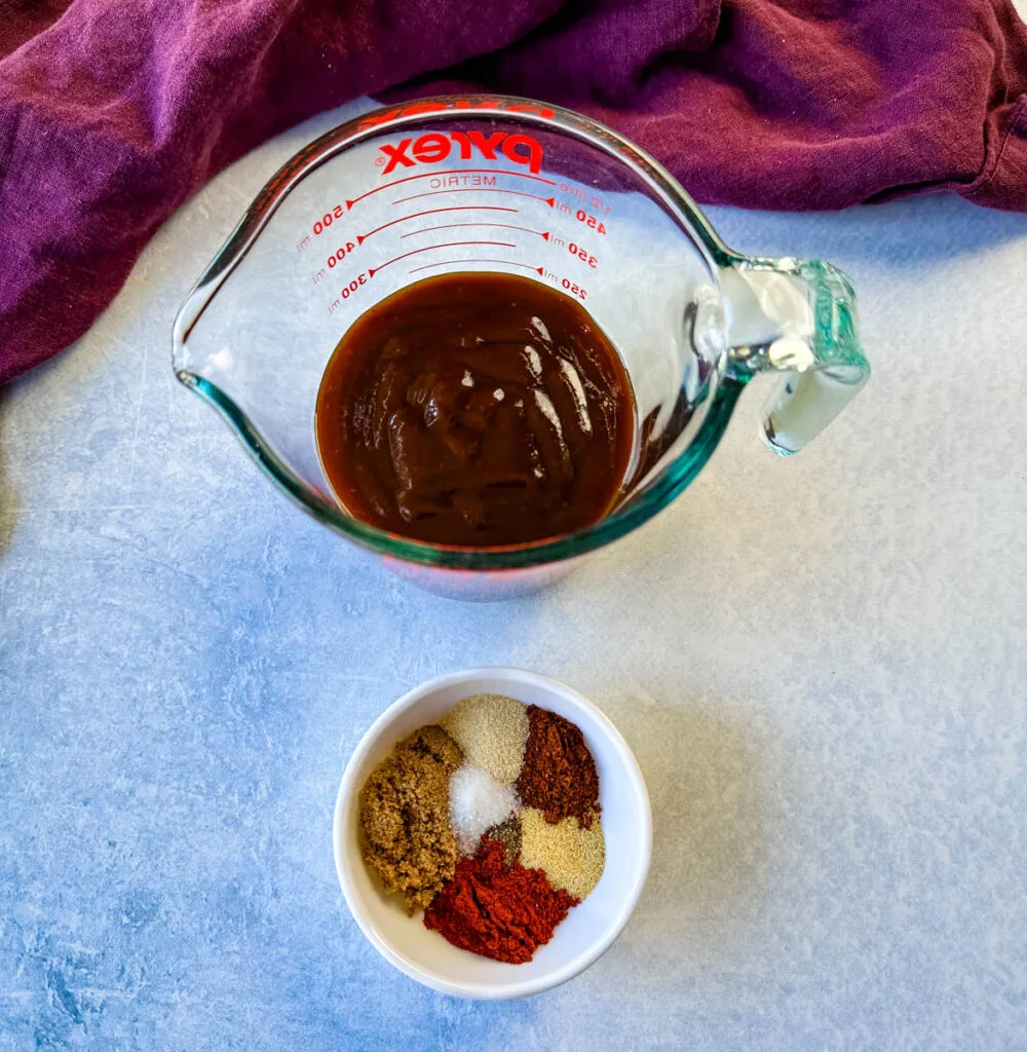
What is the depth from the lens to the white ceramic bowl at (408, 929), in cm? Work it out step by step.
Edge pixels: (492, 667), (490, 999)
Physical size parallel to the image plane ~ 9.6 cm
Size in pixels = sqrt((492 - 490)**2 + (999 - 667)**2) = 332 px
Focal length ~ 970 px
Depth = focal length * physical size / size in pixels = 970 * 9.6 / 332 = 28.0 cm
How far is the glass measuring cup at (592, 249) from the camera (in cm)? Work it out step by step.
Edge pixels: (307, 147), (802, 450)
Physical size parallel to the image plane ~ 15.4 cm
Size in pixels = sqrt((802 - 307)**2 + (450 - 147)**2) = 580 px
Depth = focal length * physical size / size in pixels = 970 * 15.4 / 580 = 25.8 cm
